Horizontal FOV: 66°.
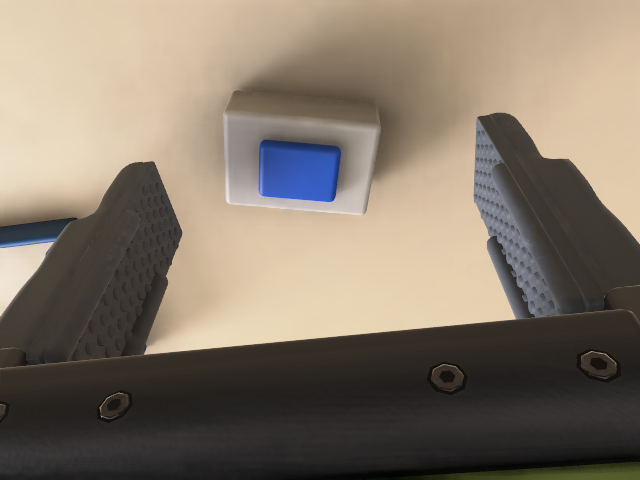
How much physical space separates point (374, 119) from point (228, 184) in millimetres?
53

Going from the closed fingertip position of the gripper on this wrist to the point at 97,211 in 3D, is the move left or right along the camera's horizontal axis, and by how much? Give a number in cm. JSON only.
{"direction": "left", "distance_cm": 5.7}

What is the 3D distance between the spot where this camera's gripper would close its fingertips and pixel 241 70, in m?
0.047

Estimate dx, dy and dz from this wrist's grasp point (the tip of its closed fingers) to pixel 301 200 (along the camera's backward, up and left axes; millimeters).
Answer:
(-18, -5, 6)

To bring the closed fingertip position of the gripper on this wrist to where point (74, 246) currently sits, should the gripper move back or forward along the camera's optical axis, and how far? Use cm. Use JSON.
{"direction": "back", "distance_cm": 3.7}

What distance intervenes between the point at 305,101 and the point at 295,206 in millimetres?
36

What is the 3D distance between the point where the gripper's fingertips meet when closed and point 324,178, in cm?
0.8

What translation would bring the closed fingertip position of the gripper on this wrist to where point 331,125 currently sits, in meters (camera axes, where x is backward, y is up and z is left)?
(-0.002, 0.017, -0.004)

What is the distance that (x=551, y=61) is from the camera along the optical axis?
16.1cm

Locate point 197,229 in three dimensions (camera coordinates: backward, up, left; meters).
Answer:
(-0.204, 0.004, 0.051)

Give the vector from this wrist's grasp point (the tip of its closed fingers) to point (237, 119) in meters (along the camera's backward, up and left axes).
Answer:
(-0.001, 0.019, 0.025)

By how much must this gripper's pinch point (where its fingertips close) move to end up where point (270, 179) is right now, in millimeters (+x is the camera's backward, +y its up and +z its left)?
(-8, 1, 15)

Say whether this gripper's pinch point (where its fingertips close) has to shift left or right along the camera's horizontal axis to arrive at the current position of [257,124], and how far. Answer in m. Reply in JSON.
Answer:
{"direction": "left", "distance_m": 0.019}

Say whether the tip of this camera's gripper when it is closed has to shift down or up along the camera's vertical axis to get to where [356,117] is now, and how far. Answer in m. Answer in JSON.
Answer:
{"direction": "up", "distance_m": 0.020}

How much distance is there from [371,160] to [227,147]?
0.154 feet

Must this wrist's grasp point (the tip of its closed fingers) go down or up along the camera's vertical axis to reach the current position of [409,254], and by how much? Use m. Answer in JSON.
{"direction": "down", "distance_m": 0.025}

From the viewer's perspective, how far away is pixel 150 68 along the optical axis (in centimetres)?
16.4

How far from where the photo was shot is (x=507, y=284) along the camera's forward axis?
118mm

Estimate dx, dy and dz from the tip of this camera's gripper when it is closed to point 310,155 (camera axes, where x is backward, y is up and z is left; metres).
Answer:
(-0.002, 0.008, 0.002)

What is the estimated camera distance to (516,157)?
0.118m
